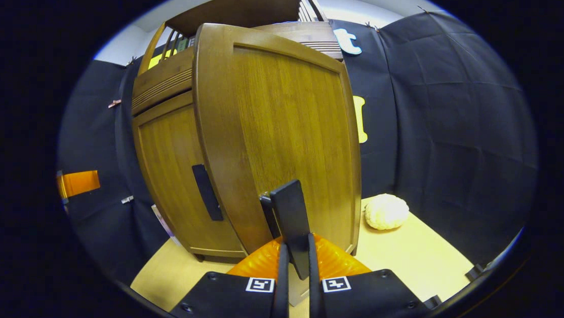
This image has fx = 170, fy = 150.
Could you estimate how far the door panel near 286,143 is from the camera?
153 mm, roughly.
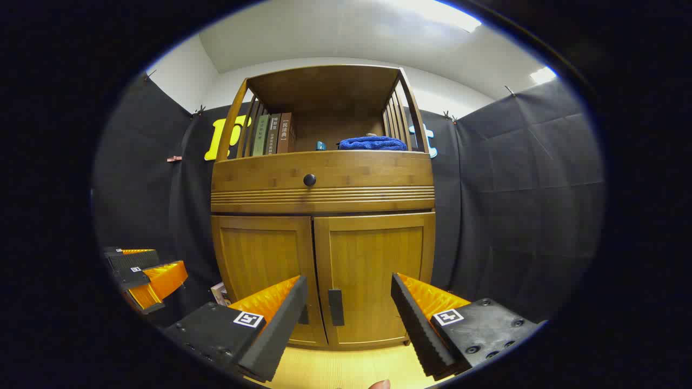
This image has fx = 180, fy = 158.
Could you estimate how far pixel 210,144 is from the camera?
813 mm, roughly.
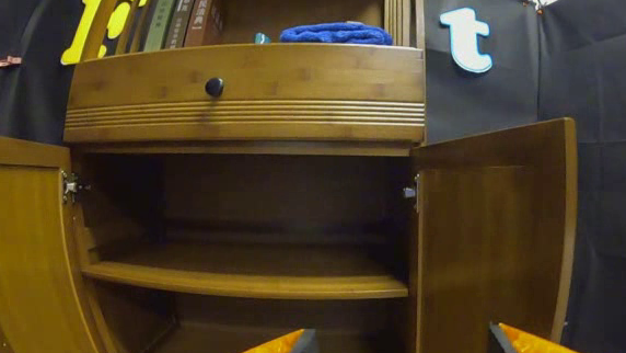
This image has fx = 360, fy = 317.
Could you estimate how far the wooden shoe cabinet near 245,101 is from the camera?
430 mm, roughly.
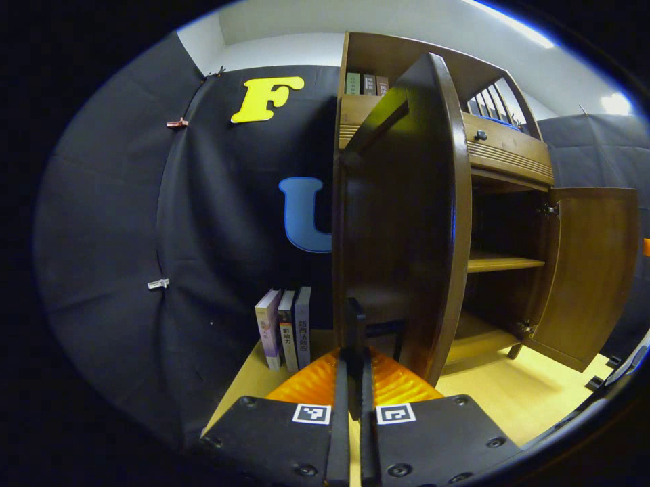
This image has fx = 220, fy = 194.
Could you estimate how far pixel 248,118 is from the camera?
690 mm, roughly.
